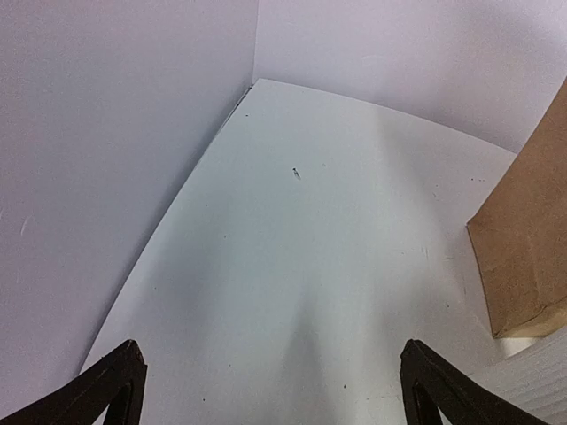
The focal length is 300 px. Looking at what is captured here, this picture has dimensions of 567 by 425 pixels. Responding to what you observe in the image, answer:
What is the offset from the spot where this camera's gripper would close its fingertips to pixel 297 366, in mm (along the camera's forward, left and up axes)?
(71, -14, -43)

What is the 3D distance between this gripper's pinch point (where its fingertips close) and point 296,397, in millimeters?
82

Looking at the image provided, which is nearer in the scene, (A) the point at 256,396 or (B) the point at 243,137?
(A) the point at 256,396

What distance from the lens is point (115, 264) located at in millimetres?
191

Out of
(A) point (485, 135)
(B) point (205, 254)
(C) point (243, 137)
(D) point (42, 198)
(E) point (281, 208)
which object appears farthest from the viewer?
(A) point (485, 135)

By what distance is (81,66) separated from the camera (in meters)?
0.120

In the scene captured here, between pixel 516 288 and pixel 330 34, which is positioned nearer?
pixel 516 288

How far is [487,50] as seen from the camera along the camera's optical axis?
0.308m

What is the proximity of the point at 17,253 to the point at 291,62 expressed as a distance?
40.6 centimetres

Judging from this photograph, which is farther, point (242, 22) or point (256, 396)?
point (242, 22)

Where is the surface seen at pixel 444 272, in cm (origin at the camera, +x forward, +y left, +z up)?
(21.7, -13.9, -5.3)

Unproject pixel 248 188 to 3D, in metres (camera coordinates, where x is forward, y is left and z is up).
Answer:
(0.265, 0.023, 0.017)

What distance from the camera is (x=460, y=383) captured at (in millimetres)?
61

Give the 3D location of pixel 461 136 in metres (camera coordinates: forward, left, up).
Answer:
(0.377, -0.273, 0.104)

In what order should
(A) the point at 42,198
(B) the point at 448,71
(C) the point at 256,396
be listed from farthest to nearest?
(B) the point at 448,71
(C) the point at 256,396
(A) the point at 42,198

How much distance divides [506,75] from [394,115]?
0.636 feet

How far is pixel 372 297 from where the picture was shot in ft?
0.656

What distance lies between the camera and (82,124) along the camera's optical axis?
0.441ft

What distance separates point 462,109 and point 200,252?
1.379 ft

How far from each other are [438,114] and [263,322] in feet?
1.311

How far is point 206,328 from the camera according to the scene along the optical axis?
0.577 ft

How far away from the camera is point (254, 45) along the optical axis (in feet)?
1.292

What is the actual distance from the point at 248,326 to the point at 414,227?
0.165m

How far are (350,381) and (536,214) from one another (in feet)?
0.570

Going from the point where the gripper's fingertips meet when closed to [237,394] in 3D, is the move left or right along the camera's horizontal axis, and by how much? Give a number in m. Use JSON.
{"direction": "left", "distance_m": 0.021}

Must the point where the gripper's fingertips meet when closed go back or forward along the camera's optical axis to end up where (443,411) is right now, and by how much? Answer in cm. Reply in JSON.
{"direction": "back", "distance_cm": 3.0}

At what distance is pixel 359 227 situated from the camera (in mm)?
243
